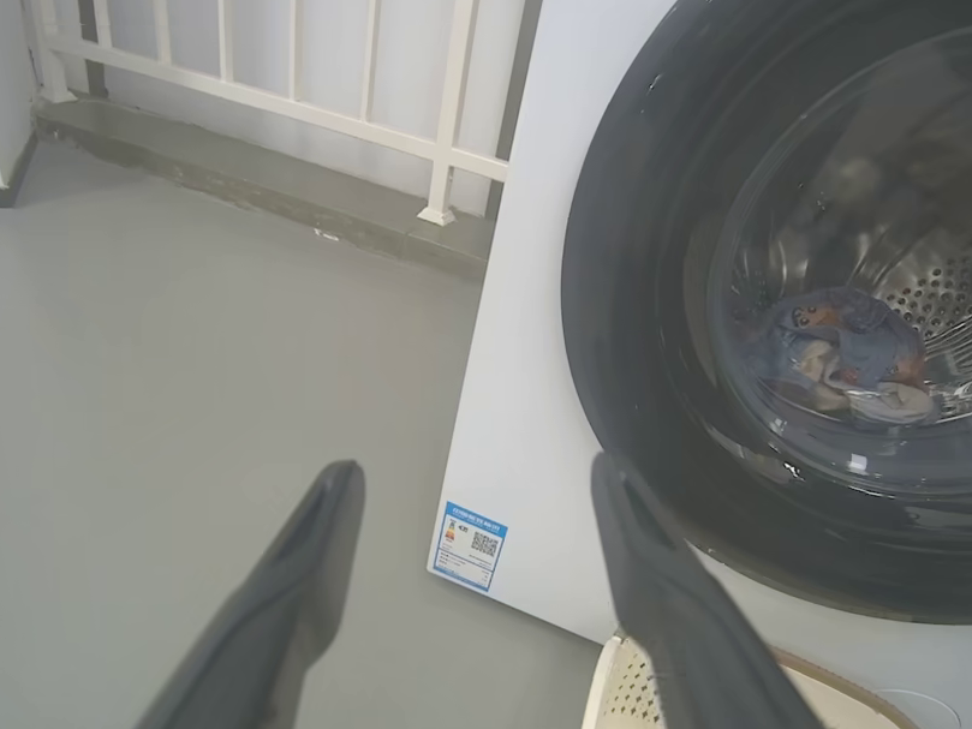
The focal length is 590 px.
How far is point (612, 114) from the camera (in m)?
0.343
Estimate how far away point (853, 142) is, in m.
0.356
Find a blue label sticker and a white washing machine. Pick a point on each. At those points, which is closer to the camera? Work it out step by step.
Blue label sticker: pixel (470, 541), depth ~ 60.5 cm
White washing machine: pixel (940, 132), depth ~ 34.4 cm
Depths: 34.4 < 60.5
Closer: white washing machine
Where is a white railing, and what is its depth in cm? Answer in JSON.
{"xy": [58, 42], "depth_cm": 141.1}
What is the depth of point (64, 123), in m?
1.469
